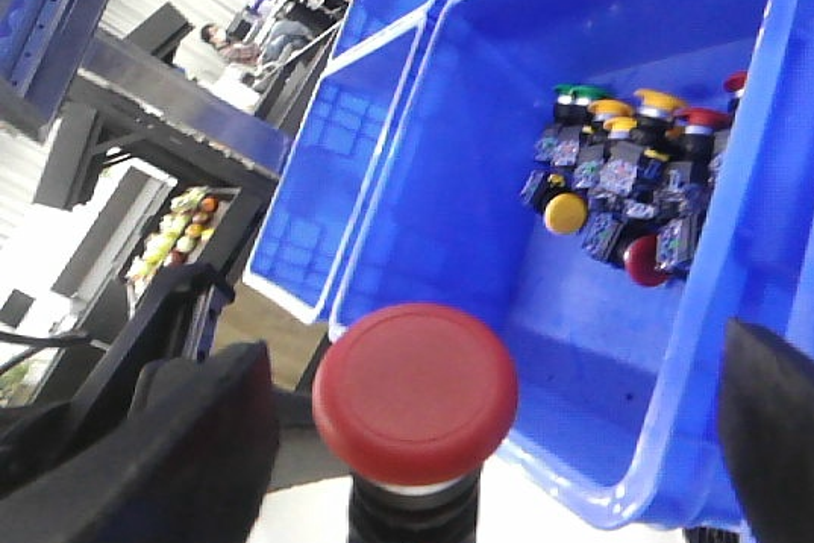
To slide the yellow button at (564, 217) away from the red button at (416, 390), which way do I push it, right or left, from the camera's view?
Answer:
right
Which way would a fan aimed from the red button at (416, 390) at the yellow button at (564, 217) push the air, right or left as seen by the camera?
Answer:
right
